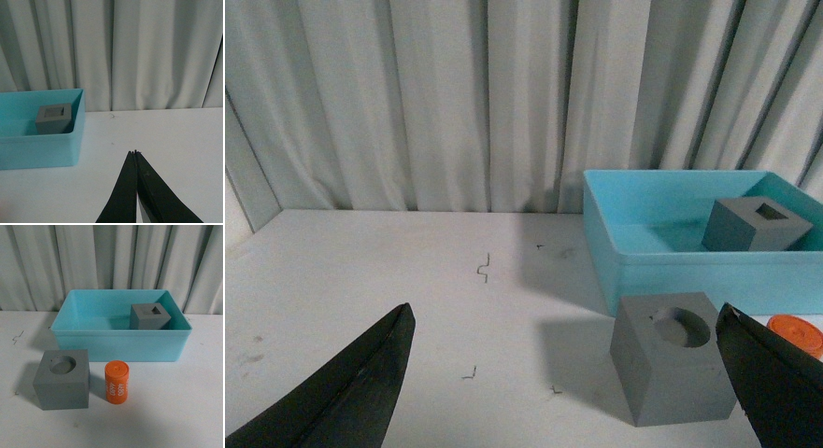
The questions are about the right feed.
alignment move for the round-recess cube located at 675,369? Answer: 4.5 in right, 7.0 in down.
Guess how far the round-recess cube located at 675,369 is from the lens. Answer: About 11.8 in.
